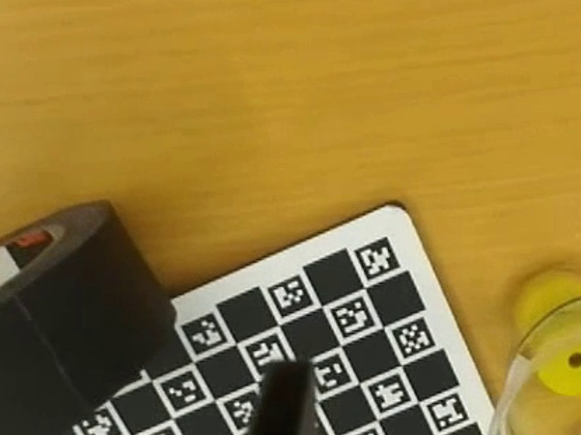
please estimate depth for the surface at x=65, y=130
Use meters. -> ~0.430m
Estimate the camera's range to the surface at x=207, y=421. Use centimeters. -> ~45.3cm
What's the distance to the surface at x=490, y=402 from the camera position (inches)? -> ~17.8in
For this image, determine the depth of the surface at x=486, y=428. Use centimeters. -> ~45.3cm
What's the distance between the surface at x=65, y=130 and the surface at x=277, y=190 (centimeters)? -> ~8.9cm
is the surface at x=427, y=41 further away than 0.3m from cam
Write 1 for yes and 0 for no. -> 1
